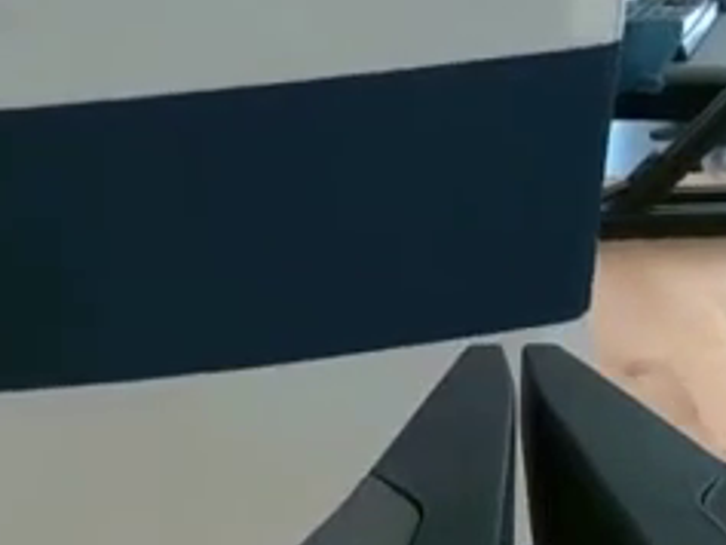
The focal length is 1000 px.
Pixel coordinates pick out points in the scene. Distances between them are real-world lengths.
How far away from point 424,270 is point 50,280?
0.072m

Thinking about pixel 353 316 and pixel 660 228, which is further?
pixel 660 228

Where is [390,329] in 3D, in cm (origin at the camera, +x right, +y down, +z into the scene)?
(0.6, 1.1, 20.4)

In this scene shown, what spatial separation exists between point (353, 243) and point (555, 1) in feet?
0.199

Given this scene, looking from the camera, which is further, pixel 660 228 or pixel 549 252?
pixel 660 228

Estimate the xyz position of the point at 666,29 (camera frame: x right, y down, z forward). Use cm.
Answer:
(34.9, -28.0, 110.5)

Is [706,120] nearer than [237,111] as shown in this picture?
No

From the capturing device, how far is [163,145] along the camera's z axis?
0.606 ft

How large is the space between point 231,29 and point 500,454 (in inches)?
4.70

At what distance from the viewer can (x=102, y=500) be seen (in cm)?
21.4

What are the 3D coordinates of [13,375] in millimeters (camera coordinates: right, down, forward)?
(-69, 20, 201)

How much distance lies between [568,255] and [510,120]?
0.105 ft

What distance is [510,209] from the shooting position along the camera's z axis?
0.197 m

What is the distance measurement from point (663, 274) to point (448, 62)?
538 mm

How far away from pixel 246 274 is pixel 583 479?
4.92 inches

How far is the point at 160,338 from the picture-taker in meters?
0.201

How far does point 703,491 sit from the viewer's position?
0.071 meters

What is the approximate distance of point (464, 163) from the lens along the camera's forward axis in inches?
7.55

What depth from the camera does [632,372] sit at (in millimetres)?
552

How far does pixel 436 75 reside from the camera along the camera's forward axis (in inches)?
7.26

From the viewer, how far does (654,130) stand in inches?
42.40
